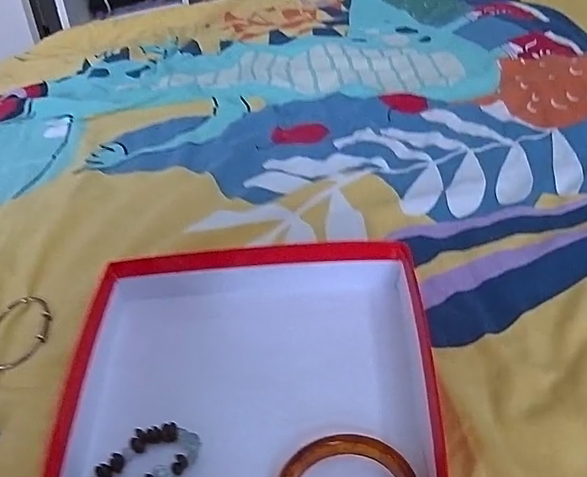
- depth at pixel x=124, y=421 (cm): 29
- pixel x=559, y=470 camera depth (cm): 23
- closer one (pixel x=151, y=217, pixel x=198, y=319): pixel x=198, y=319
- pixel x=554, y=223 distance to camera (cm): 39
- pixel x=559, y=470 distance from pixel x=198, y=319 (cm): 25
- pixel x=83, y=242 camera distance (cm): 44
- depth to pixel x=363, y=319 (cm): 33
